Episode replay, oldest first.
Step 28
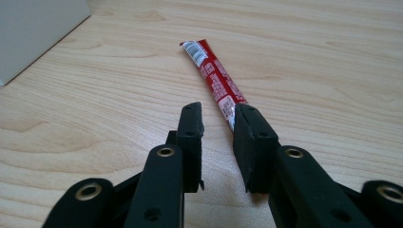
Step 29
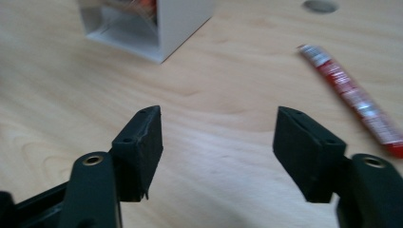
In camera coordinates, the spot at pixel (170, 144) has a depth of 177 mm.
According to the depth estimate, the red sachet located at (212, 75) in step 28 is 163 mm from the camera.
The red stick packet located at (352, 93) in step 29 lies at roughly 189 mm from the camera.
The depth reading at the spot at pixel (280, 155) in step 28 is 70 mm.
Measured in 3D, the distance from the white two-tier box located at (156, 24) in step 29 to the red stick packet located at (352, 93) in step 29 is 207 mm.
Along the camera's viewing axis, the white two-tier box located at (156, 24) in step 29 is 223 mm out.
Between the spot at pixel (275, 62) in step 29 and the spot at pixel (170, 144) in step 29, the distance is 154 mm.
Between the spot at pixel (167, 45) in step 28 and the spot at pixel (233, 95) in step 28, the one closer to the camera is the spot at pixel (233, 95) in step 28.
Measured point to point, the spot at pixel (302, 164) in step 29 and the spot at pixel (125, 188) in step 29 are 65 mm apart.
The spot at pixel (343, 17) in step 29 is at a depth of 295 mm.
